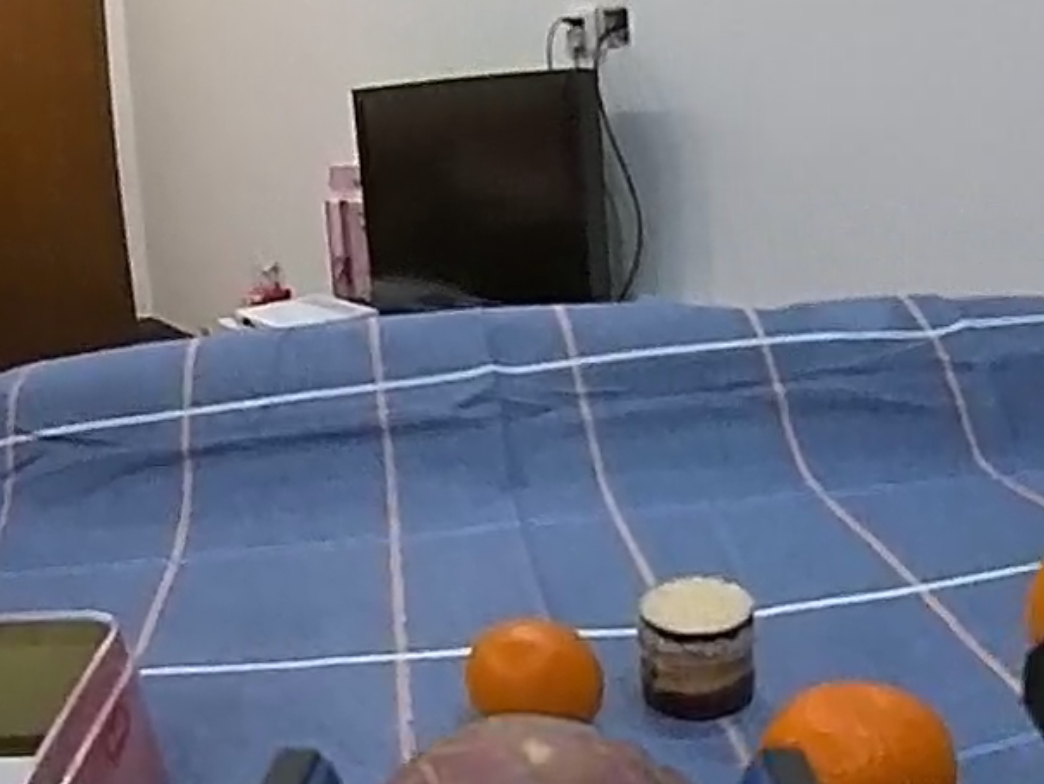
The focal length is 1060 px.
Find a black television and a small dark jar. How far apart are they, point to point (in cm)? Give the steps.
Black television: pixel (484, 192), depth ≈ 189.8 cm
Small dark jar: pixel (699, 650), depth ≈ 28.5 cm
Difference in the image plane ≈ 63.9 cm
Depth difference = 189.8 - 28.5 = 161.3 cm
Distance = √(difference in the image plane² + depth difference²) = √(63.9² + 161.3²) = 173.5 cm
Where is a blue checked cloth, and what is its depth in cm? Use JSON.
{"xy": [915, 434], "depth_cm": 46.8}
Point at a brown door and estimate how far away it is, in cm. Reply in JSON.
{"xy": [18, 123], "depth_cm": 377.0}
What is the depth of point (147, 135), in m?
3.937
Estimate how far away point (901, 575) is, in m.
0.361
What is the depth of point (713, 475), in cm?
45.0
